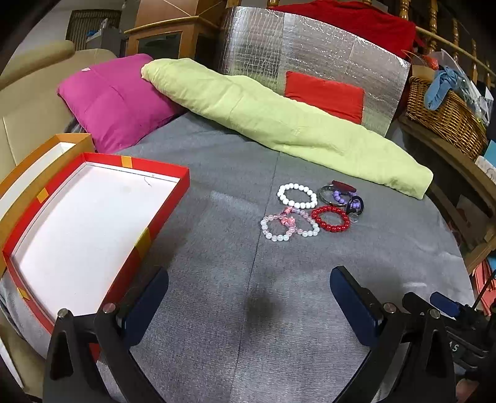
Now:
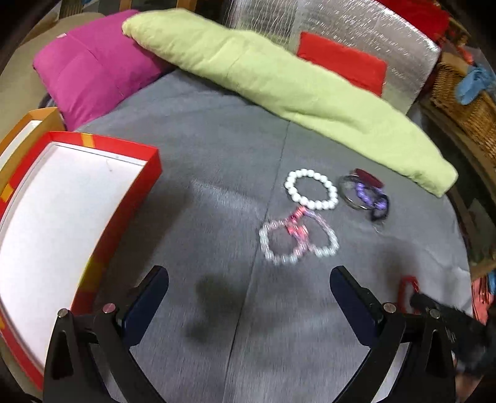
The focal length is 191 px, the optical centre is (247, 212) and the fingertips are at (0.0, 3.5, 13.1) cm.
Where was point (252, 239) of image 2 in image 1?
[256, 227]
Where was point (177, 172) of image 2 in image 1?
[199, 187]
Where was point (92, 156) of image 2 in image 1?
[129, 174]
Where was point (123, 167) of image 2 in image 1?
[159, 183]
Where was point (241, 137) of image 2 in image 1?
[242, 164]
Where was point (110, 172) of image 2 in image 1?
[148, 185]
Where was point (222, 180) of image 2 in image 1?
[231, 192]
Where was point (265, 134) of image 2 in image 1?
[261, 162]
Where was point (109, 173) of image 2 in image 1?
[148, 186]
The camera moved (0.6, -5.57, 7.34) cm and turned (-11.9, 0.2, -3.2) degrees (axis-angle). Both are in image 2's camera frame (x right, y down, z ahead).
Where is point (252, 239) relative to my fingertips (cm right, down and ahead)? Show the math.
In image 1: (256, 227)
Lens distortion: small
Corrected for the turn = (256, 227) rotated by (11.9, -0.2, 3.2) degrees = (256, 188)
Parallax in y = 188 - 239 = -51 px
Pixels from centre = 188 - 212 = -24 px
Depth = (focal length × move down - pixels from centre × move ahead) / parallax = (191 × (-5.57) - (-24) × 7.34) / (-51) = (-1063.87 - (-176.16)) / (-51) = -887.71 / (-51) = 17.4 cm
Right of the camera = (x - centre x) × depth / focal length = (252 - 247) × 17.4 / 191 = 0.5 cm
Down from the camera = (y - centre y) × depth / focal length = (239 - 212) × 17.4 / 191 = 2.5 cm
From the fingertips = (right, down, depth) - fingertips = (0.5, 2.5, 17.4) - (0.0, 3.5, 13.1) = (0.5, -1.0, 4.3) cm
Between the fingers? no
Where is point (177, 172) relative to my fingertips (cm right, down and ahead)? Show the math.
In image 1: (199, 187)
Lens distortion: small
Corrected for the turn = (199, 187) rotated by (11.9, -0.2, 3.2) degrees = (198, 142)
Parallax in y = 142 - 172 = -30 px
Pixels from centre = 142 - 212 = -70 px
Depth = (focal length × move down - pixels from centre × move ahead) / parallax = (191 × (-5.57) - (-70) × 7.34) / (-30) = (-1063.87 - (-513.8)) / (-30) = -550.07 / (-30) = 18.3 cm
Right of the camera ≈ -7.2 cm
Down from the camera ≈ -4.1 cm
From the fingertips = (right, down, depth) - fingertips = (-7.2, -4.1, 18.3) - (0.0, 3.5, 13.1) = (-7.2, -7.6, 5.2) cm
Between the fingers? no
